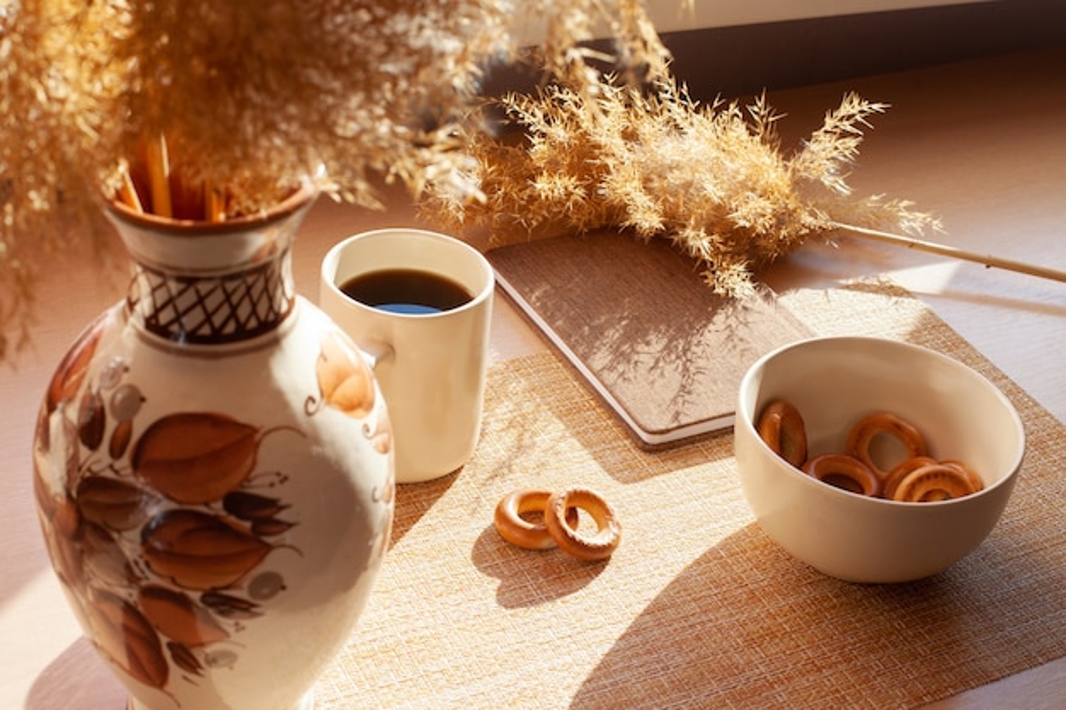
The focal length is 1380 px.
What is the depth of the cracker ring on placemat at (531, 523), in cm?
81.4
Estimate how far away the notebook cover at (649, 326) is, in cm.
102.3
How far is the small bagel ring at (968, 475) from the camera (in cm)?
80.4
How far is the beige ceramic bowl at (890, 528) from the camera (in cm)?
79.7
